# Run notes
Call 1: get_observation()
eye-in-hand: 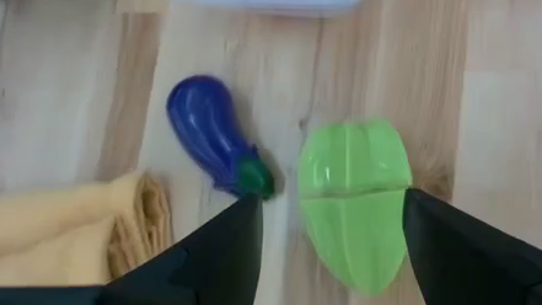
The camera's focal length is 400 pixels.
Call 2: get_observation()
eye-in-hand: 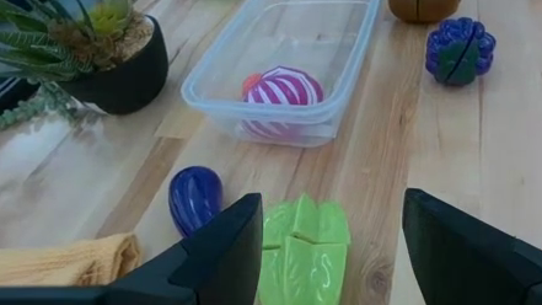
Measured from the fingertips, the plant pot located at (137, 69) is 11 in away.
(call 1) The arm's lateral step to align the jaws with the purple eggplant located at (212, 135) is 2 in to the left.
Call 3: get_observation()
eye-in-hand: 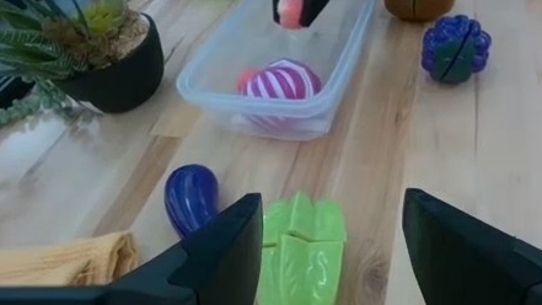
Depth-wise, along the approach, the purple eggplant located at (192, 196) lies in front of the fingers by 5 in.
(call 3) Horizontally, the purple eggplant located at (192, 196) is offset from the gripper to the left.
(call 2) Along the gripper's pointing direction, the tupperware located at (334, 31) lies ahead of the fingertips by 13 in.
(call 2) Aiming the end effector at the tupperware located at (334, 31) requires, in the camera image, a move up.
